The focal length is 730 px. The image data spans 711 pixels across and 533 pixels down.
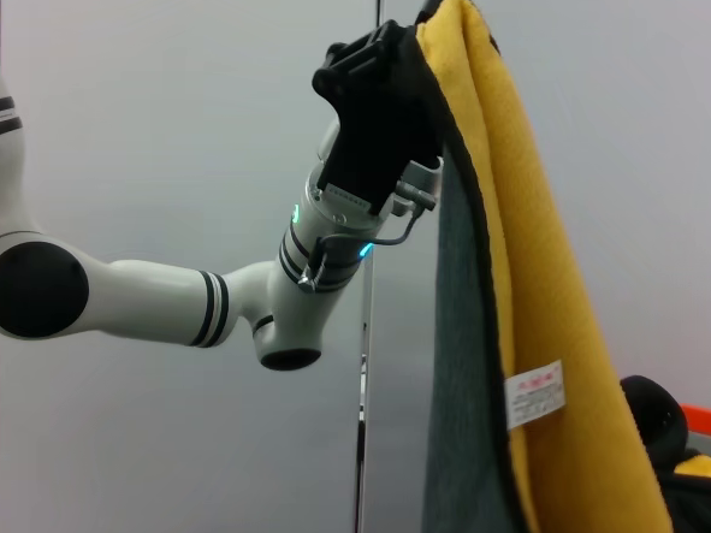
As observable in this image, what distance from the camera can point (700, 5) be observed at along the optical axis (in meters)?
0.748

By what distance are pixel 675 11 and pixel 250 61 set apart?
432 millimetres

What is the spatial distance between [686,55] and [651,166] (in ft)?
0.385

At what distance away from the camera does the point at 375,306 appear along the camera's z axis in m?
0.728

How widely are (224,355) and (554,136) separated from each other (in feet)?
1.297

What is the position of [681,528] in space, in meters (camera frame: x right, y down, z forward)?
(0.198, 0.160, 0.444)

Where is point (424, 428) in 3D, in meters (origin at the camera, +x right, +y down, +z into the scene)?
(0.070, 0.166, 0.742)

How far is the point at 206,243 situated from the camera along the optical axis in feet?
2.318

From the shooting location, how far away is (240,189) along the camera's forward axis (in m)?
0.707

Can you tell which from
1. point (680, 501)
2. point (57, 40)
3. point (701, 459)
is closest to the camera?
point (680, 501)

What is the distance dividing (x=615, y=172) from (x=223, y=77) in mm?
403

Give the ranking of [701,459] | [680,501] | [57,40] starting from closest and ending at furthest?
[680,501] < [701,459] < [57,40]

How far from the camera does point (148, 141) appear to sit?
69.5cm

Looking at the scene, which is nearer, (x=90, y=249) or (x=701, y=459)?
(x=701, y=459)

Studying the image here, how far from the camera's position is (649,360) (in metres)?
0.763

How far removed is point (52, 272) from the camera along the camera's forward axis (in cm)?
43.8

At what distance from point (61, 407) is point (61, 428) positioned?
0.021m

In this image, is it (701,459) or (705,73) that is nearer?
(701,459)

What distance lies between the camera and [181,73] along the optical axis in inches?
27.44

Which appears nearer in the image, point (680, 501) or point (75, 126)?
point (680, 501)

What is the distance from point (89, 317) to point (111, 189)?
0.266m

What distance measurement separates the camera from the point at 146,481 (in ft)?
2.350

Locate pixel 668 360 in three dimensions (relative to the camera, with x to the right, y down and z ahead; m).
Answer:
(0.328, 0.098, 0.765)
